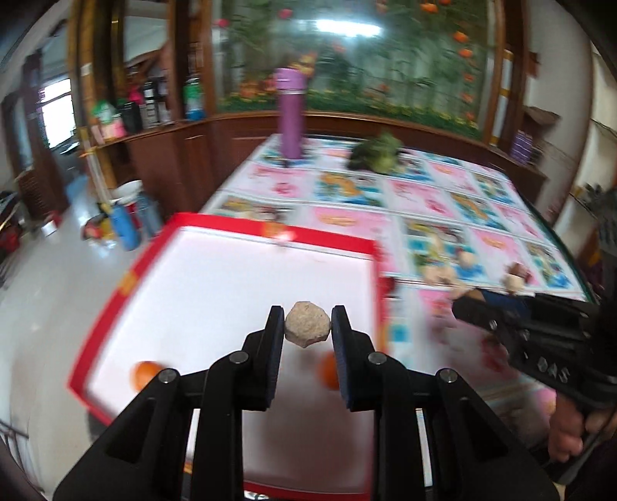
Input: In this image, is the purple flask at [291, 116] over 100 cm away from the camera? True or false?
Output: false
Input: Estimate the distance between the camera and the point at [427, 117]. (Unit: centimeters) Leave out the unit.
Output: 113
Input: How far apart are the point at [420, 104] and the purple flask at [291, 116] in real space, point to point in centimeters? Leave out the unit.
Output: 113
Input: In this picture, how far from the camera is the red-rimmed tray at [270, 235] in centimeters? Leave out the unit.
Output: 28
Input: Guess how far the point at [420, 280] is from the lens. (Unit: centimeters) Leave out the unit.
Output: 26
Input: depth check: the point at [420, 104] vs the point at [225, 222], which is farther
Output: point at [420, 104]
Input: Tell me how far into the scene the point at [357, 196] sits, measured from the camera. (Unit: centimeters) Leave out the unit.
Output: 40
